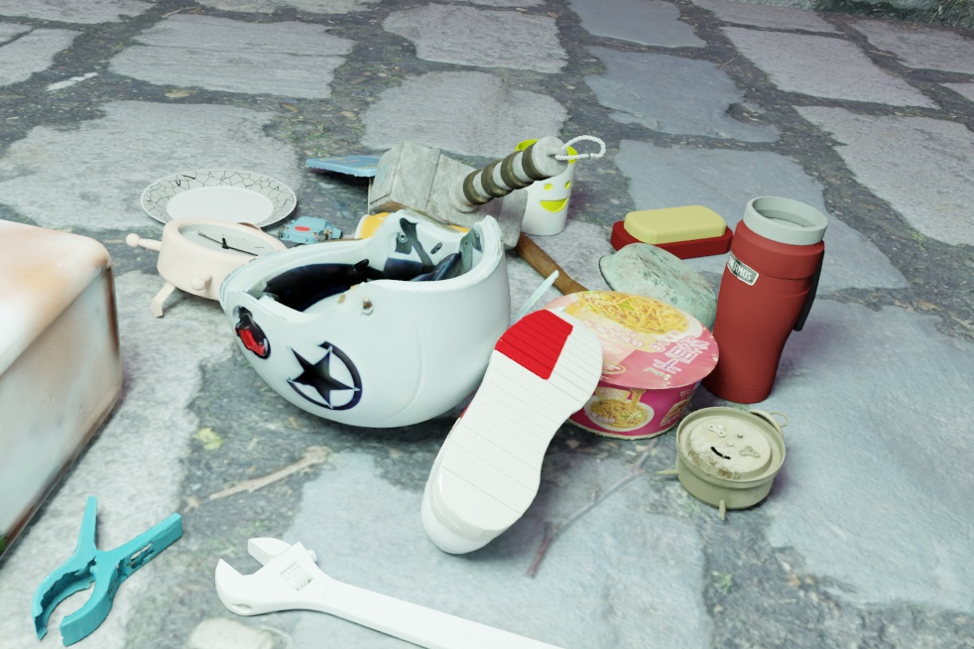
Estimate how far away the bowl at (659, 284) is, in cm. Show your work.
Edges: (600, 258), (716, 305)
Actual size across the line of sight: about 14.3 cm
Apparent size = sqrt((716 - 600)^2 + (305 - 258)^2) = 125 px
Focal length: about 910 px
Distance from the camera = focal length * actual size / apparent size = 910 * 14.3 / 125 = 104.1 cm
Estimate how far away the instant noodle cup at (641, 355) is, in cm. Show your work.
Edges: (545, 307), (718, 358)
Actual size across the line of sight: about 17.8 cm
Apparent size = sqrt((718 - 545)^2 + (358 - 307)^2) = 180 px
Distance from the camera = focal length * actual size / apparent size = 910 * 17.8 / 180 = 90.0 cm
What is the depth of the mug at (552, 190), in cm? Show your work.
Edges: (535, 139), (541, 236)
Actual size across the line of sight: about 13.0 cm
Apparent size = sqrt((541 - 535)^2 + (236 - 139)^2) = 97 px
Distance from the camera = focal length * actual size / apparent size = 910 * 13.0 / 97 = 122.0 cm
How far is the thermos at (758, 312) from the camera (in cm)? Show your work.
Edges: (792, 199), (733, 402)
Actual size across the line of sight: about 21.3 cm
Apparent size = sqrt((792 - 733)^2 + (402 - 199)^2) = 211 px
Distance from the camera = focal length * actual size / apparent size = 910 * 21.3 / 211 = 91.9 cm
